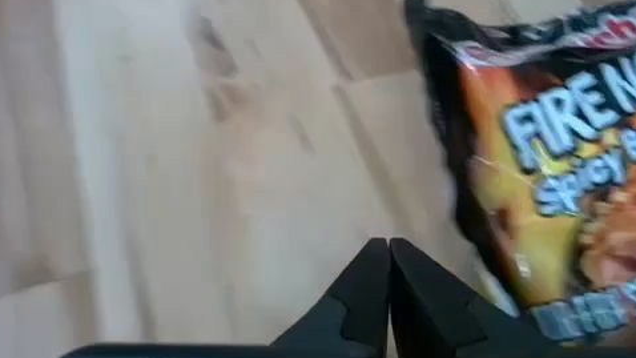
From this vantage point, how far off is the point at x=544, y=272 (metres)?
0.104m
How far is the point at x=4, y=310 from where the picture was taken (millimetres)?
121mm
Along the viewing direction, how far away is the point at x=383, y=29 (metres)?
0.177m
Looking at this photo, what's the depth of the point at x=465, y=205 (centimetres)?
12.0cm
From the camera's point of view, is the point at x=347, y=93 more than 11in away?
no
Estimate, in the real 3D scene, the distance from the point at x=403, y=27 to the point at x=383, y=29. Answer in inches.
0.3in
